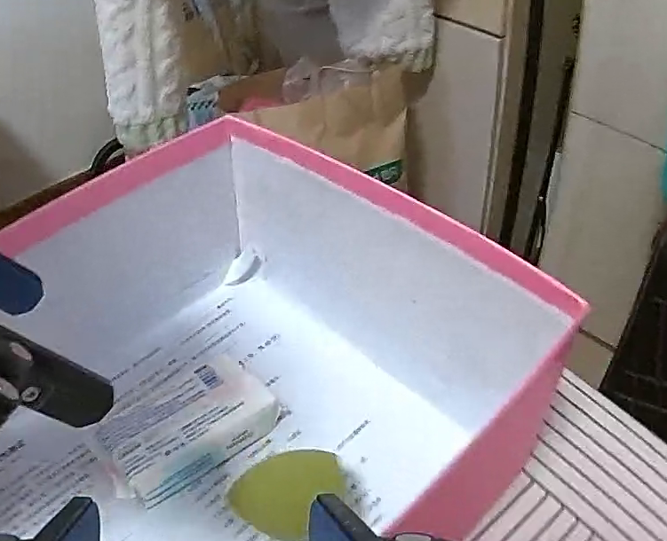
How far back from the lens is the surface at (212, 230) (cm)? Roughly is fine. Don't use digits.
Thirty-seven centimetres
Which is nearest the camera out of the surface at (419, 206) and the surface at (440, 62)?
The surface at (419, 206)
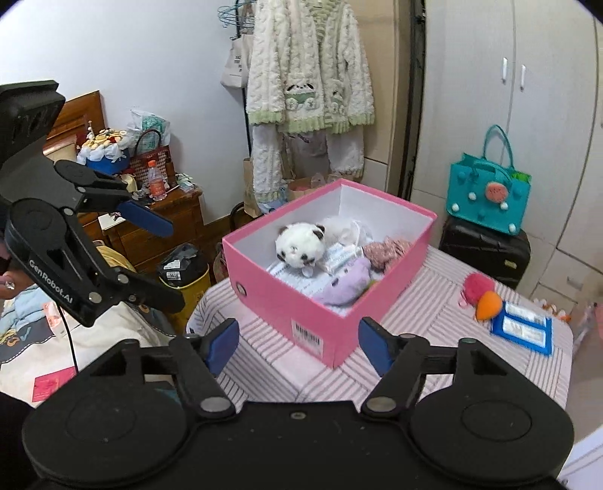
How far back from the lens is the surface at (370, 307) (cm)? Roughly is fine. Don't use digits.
Thirty-two centimetres
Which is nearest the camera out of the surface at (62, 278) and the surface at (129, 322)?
The surface at (62, 278)
